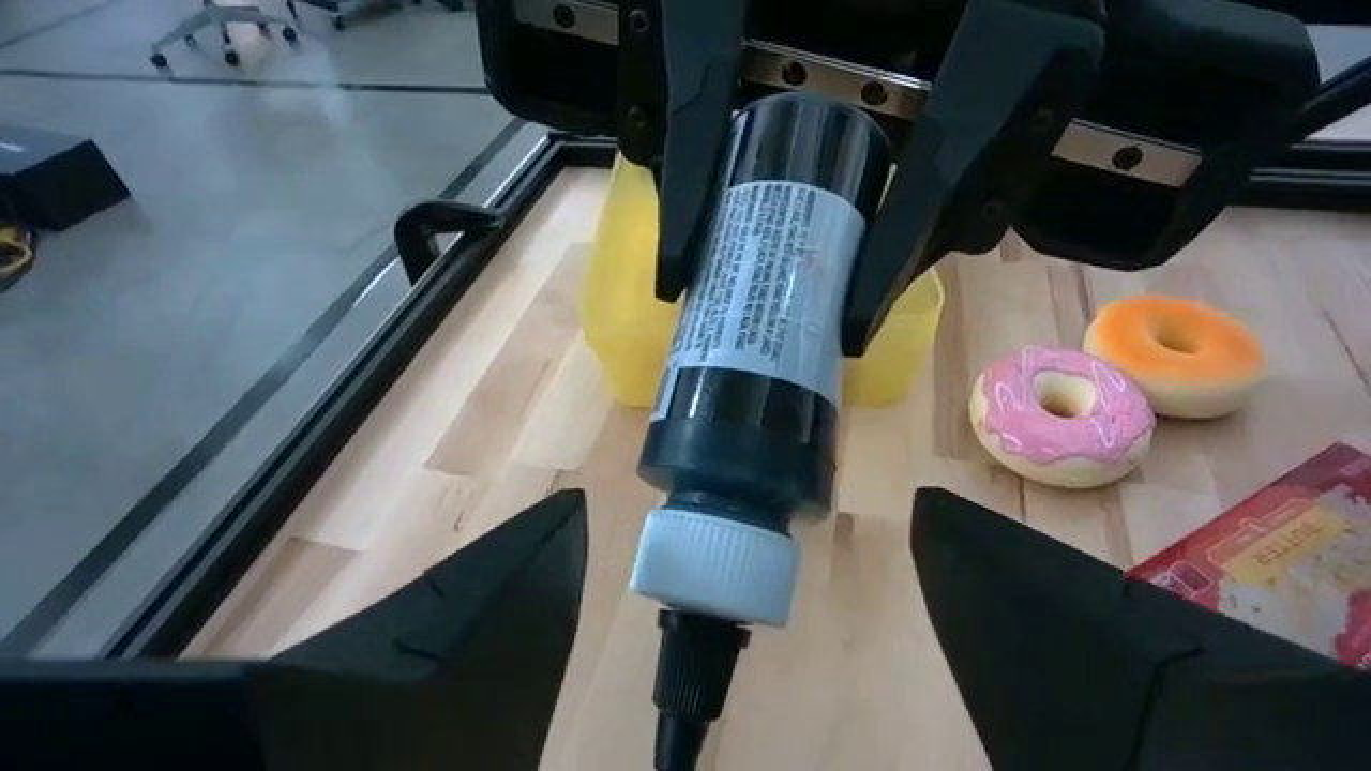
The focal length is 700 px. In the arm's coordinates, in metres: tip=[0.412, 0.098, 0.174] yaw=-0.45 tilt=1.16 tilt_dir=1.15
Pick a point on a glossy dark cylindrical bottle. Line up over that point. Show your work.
Glossy dark cylindrical bottle: pixel (755, 322)
Where the gripper would land: (755, 512)
Gap right in the image ~ 0.002 m
Gap up in the image ~ 0.024 m
Image right, in the arm's axes = (cos(yaw), sin(yaw)) = (cos(-0.45), sin(-0.45)) = (0.900, -0.435)
Image up, in the arm's axes = (-sin(yaw), cos(yaw)) = (0.435, 0.900)
Move = gap right * image right + gap up * image up = 0.002 * (0.900, -0.435) + 0.024 * (0.435, 0.900) = (0.012, 0.021) m
Target = tip + move = (0.412, 0.098) + (0.012, 0.021) = (0.424, 0.119) m
Length of the move = sqrt(0.012**2 + 0.021**2) = 0.024 m
Lined up to begin with (within 0.02 m)? 0.024 >= 0.02, so no
